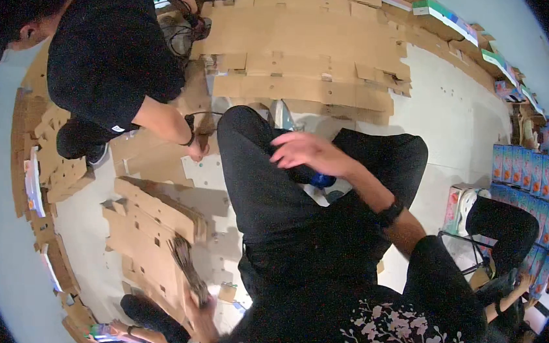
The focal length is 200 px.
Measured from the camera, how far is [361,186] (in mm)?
351

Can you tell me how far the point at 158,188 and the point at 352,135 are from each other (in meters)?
0.84

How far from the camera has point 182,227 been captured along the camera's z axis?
583 millimetres

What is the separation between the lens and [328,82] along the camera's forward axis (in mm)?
634

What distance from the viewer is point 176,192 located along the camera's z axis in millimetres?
790

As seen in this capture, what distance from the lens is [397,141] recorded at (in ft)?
1.88

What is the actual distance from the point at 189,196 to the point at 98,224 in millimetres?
766

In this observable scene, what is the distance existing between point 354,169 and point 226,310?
967mm

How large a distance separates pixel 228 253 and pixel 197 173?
15.03 inches

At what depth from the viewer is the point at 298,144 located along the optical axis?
0.39m

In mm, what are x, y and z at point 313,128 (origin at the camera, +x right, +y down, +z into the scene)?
(146, -164, 740)

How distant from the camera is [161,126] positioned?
39.9 centimetres

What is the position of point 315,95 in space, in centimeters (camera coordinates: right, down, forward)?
(14.3, -26.8, 65.4)

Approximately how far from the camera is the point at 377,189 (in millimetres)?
339

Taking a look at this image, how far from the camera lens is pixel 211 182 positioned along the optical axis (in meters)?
0.80

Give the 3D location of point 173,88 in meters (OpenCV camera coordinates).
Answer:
(-0.420, -0.348, 0.704)
